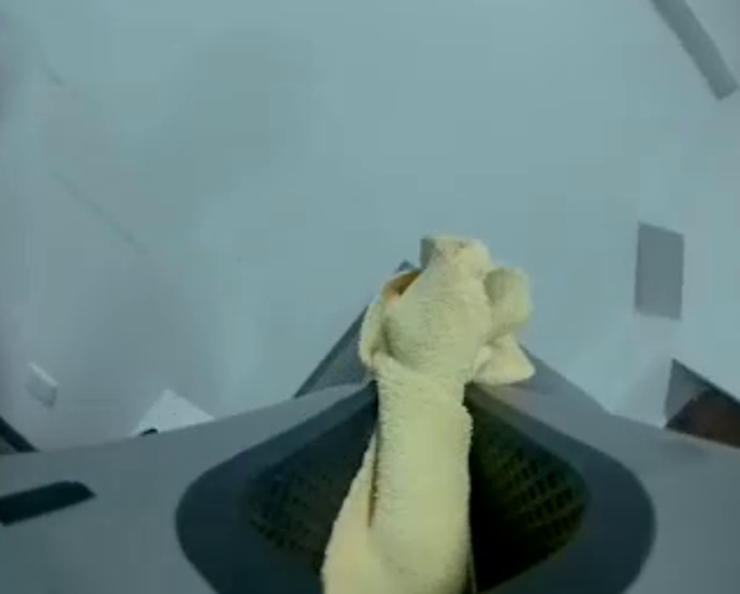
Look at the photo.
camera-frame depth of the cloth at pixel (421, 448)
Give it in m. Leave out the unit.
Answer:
0.101
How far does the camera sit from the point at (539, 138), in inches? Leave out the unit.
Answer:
24.6
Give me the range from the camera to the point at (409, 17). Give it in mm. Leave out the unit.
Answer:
529
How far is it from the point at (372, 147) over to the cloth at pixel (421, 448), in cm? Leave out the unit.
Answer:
61.1
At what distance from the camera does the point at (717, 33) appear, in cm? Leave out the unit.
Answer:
48.0
